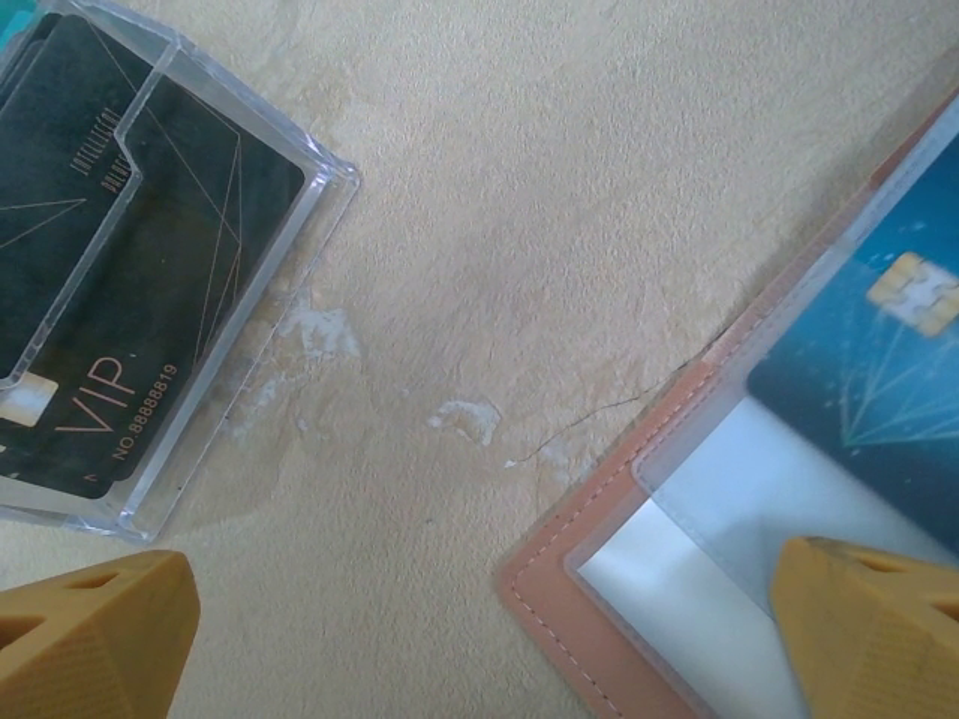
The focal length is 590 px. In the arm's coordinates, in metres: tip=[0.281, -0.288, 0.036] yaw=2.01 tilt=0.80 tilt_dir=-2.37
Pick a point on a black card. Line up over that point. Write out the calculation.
Black card: pixel (137, 270)
Spot straight below the gripper: (511, 562)
Gap right in the picture ≈ -0.074 m
Gap up in the picture ≈ 0.059 m
Picture right, in the arm's axes = (cos(yaw), sin(yaw)) = (cos(2.01), sin(2.01)) = (-0.425, 0.905)
Picture up, in the arm's axes = (-sin(yaw), cos(yaw)) = (-0.905, -0.425)
Move = gap right × picture right + gap up × picture up = -0.074 × (-0.425, 0.905) + 0.059 × (-0.905, -0.425) = (-0.022, -0.092) m
New position = tip + move = (0.281, -0.288) + (-0.022, -0.092) = (0.259, -0.380) m
Length of the move = √((-0.022)² + (-0.092)²) = 0.095 m
Lined up before the move (within 0.02 m)? 0.095 ≥ 0.02, so no
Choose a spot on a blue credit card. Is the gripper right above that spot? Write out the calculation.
Blue credit card: pixel (884, 376)
Spot straight below the gripper: (511, 562)
Gap right in the picture ≈ 0.065 m
Gap up in the picture ≈ 0.029 m
Picture right, in the arm's axes = (cos(yaw), sin(yaw)) = (cos(2.01), sin(2.01)) = (-0.425, 0.905)
Picture up, in the arm's axes = (-sin(yaw), cos(yaw)) = (-0.905, -0.425)
Move = gap right × picture right + gap up × picture up = 0.065 × (-0.425, 0.905) + 0.029 × (-0.905, -0.425) = (-0.054, 0.046) m
New position = tip + move = (0.281, -0.288) + (-0.054, 0.046) = (0.227, -0.242) m
Length of the move = √((-0.054)² + 0.046²) = 0.071 m
Lined up (within 0.02 m)? 0.071 ≥ 0.02, so no
